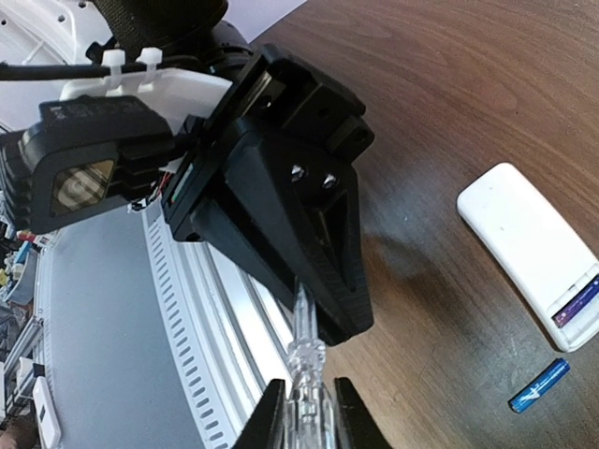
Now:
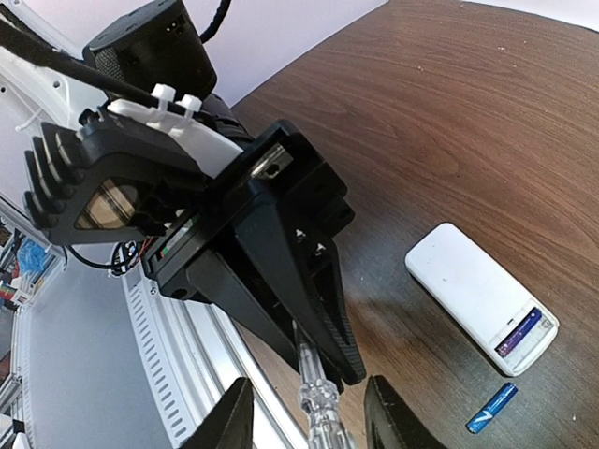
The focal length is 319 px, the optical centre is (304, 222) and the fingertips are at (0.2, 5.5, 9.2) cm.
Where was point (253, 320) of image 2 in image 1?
[253, 266]
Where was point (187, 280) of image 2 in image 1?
[192, 228]
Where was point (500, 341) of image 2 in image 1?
[558, 309]
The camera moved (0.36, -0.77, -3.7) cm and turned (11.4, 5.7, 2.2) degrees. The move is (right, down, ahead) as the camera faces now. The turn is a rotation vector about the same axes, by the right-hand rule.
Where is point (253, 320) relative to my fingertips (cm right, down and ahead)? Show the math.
Same point in image 1: (253, 266)
Lens distortion: too large to triangulate
Depth ≈ 11.8 cm
Right of the camera ≈ -2.0 cm
Down from the camera ≈ 3.8 cm
From the fingertips = (right, down, depth) − fingertips = (-2.0, 3.8, 11.8) − (0.2, 5.5, 9.2) = (-2.2, -1.7, 2.6) cm
Would the fingertips close on that exact spot? no
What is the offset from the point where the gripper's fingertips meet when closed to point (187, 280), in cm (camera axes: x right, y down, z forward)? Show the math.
Same point in image 1: (192, 228)
Lens distortion: small
Corrected for the turn = (192, 228) rotated by (-11.4, -5.7, -2.2) degrees = (153, 300)
Parallax in x = 153 − 187 = -34 px
Pixels from centre = 153 − 304 = -151 px
Depth = (focal length × move right − pixels from centre × move ahead) / parallax = (319 × 0.36 − (-151) × (-3.7)) / (-34) = (114.84 − 558.7) / (-34) = -443.86 / (-34) = 13.1 cm
Right of the camera ≈ -5.1 cm
Down from the camera ≈ 2.5 cm
From the fingertips = (right, down, depth) − fingertips = (-5.1, 2.5, 13.1) − (0.2, 5.5, 9.2) = (-5.3, -3.0, 3.9) cm
Would the fingertips close on that exact spot? no
